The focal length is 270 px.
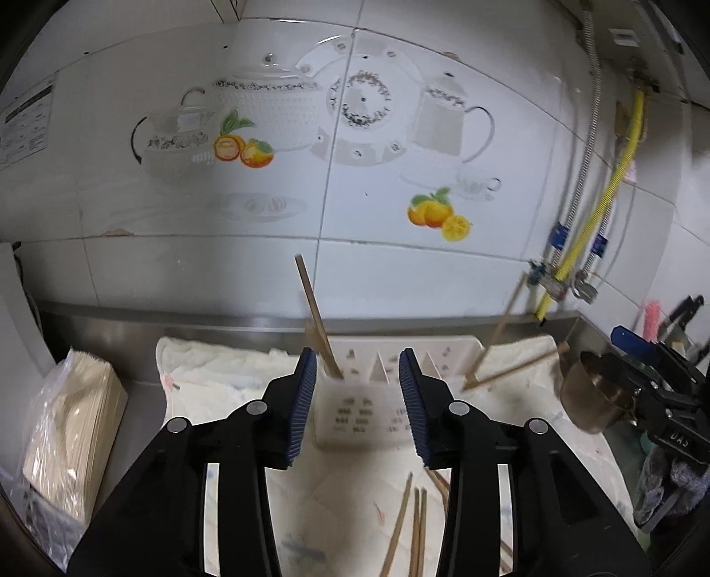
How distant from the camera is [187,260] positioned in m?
0.276

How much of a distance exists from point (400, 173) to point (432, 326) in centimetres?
22.2

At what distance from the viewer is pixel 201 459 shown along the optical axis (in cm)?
6.1

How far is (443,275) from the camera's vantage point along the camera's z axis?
0.375m

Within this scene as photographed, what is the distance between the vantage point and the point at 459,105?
0.255 metres

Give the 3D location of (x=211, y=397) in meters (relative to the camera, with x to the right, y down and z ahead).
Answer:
(-0.192, 0.145, 0.302)

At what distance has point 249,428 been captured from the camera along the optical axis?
0.222ft

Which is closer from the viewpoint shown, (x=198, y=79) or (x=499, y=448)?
(x=499, y=448)

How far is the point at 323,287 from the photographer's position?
339 mm

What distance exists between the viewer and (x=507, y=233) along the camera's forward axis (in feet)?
1.192

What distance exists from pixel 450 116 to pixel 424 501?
455mm

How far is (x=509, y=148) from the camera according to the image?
0.295 m

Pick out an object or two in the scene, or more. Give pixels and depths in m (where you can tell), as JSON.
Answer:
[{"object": "beige slotted utensil holder", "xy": [362, 417], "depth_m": 0.265}, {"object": "metal pot", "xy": [590, 400]}]

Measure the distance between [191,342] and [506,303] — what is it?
0.495 m

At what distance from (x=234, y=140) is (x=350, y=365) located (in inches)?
10.70

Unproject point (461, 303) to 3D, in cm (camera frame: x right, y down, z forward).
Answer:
(16.4, 2.7, 41.1)

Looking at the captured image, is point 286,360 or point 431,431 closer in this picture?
point 431,431

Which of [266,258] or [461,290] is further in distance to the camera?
[461,290]
